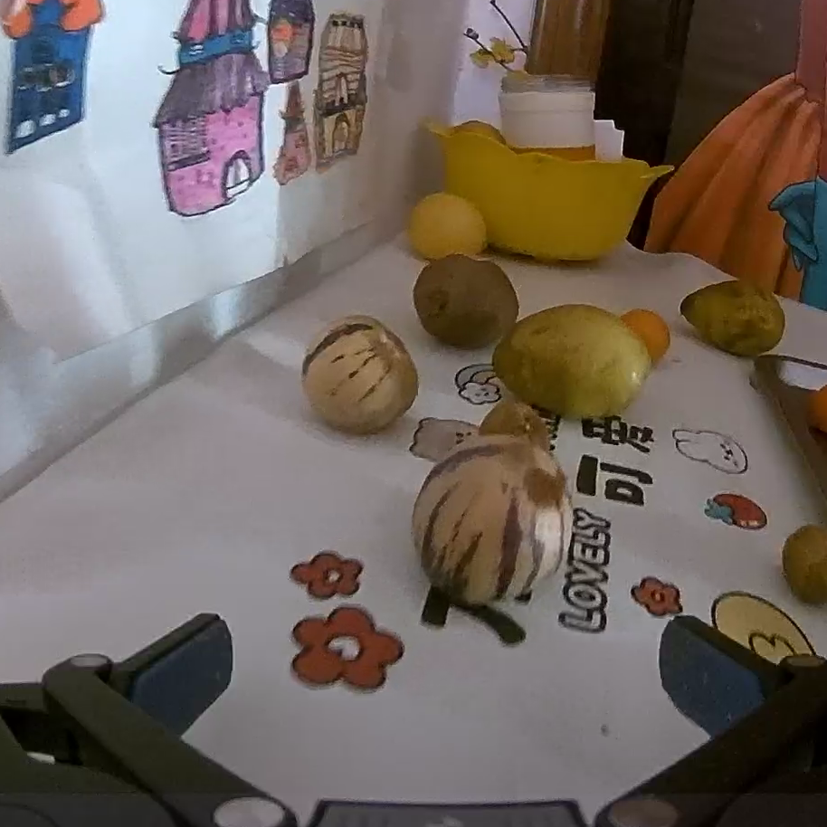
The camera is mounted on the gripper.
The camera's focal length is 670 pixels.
- Teleop here, how wide is the big striped fruit near (490, 533) so I can set the jaws?
[1] 6.7 inches
[2] 3.5 inches
[3] 1.8 inches
- 3
